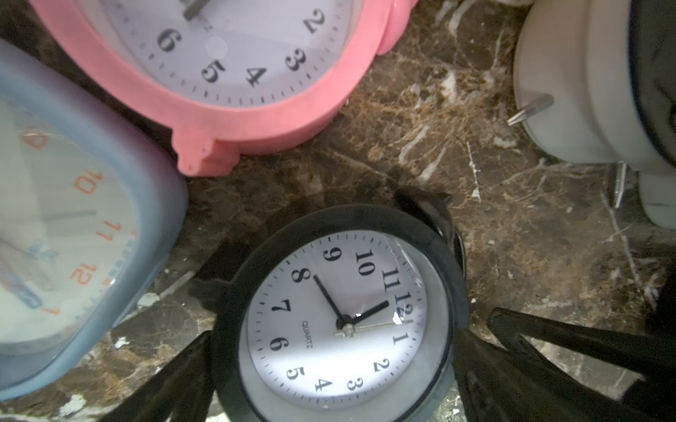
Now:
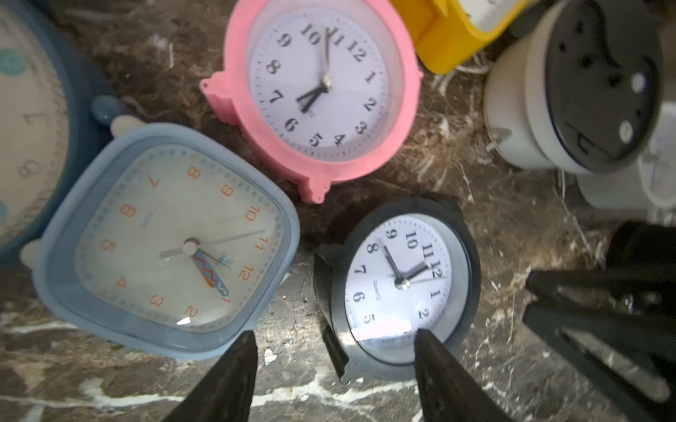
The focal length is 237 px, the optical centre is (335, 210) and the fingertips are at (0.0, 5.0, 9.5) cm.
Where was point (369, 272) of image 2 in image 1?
[296, 309]
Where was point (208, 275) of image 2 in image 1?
[2, 274]
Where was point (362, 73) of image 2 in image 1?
out of view
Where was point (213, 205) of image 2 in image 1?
[11, 161]
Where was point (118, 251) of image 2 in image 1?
out of view
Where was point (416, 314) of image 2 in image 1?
[370, 366]
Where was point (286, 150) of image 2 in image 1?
[134, 78]
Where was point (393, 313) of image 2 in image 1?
[333, 365]
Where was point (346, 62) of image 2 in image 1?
out of view
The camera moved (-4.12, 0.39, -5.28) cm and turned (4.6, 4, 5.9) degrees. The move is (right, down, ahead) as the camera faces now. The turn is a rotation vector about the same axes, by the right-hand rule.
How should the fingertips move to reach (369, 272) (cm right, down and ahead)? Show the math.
In image 1: (296, 309)
Lens distortion: small
Corrected for the turn = (296, 309) rotated by (-4.6, -4, -5.9) degrees = (289, 338)
Shift in x = 289 - 369 = -80 px
Pixels from centre = 289 - 335 = -46 px
Depth = (focal length * move right - pixels from centre * move ahead) / shift = (237 * (-4.12) - (-46) * (-5.28)) / (-80) = (-976.44 - 242.88) / (-80) = -1219.32 / (-80) = 15.2 cm
Right of the camera ~ 2.2 cm
Down from the camera ~ 3.7 cm
From the fingertips = (right, down, depth) - fingertips = (2.2, 3.7, 15.2) - (0.0, 5.0, 9.5) = (2.2, -1.3, 5.7) cm
Between the fingers? no
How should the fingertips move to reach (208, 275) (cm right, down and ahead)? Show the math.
In image 1: (2, 274)
Lens distortion: small
Corrected for the turn = (2, 274) rotated by (-4.6, -4, -5.9) degrees = (-55, 344)
Shift in x = -55 - 208 = -263 px
Pixels from centre = -55 - 335 = -390 px
Depth = (focal length * move right - pixels from centre * move ahead) / shift = (237 * (-4.12) - (-390) * (-5.28)) / (-263) = (-976.44 - 2059.2) / (-263) = -3035.64 / (-263) = 11.5 cm
Right of the camera ~ -6.1 cm
Down from the camera ~ 3.0 cm
From the fingertips = (right, down, depth) - fingertips = (-6.1, 3.0, 11.5) - (0.0, 5.0, 9.5) = (-6.1, -2.0, 2.0) cm
Between the fingers? no
